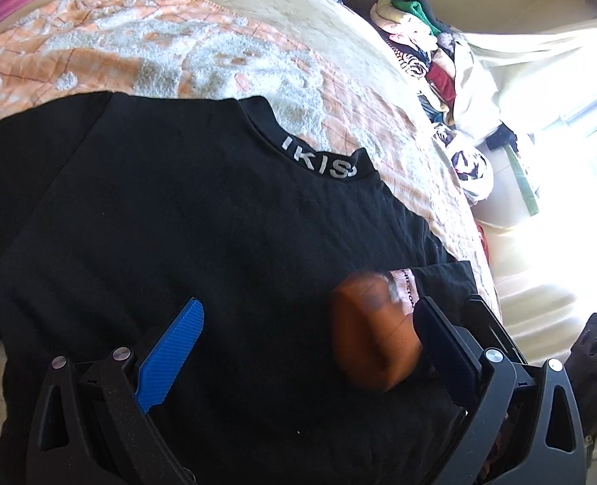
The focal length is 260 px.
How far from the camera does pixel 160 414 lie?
92mm

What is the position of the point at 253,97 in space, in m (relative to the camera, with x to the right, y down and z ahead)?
(-0.040, -0.127, 0.199)

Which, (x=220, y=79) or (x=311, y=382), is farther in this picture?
(x=220, y=79)

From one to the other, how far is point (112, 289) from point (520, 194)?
192.4cm

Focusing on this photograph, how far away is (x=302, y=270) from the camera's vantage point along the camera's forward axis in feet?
0.567

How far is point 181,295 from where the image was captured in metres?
0.120

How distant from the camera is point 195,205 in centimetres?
14.0

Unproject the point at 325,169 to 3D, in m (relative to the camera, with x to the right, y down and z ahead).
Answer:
(0.025, -0.067, 0.229)

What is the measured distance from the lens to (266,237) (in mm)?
166

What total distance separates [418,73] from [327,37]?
998 millimetres

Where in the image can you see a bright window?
[591, 139]

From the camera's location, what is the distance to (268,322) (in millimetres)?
147

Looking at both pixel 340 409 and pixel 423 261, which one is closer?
pixel 340 409

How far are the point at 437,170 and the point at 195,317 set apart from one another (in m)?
0.539

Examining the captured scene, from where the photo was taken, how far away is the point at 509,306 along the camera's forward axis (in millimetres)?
1115

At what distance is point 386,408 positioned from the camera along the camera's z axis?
0.169m

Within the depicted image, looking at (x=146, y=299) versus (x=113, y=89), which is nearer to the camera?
(x=146, y=299)

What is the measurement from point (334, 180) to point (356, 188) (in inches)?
1.22
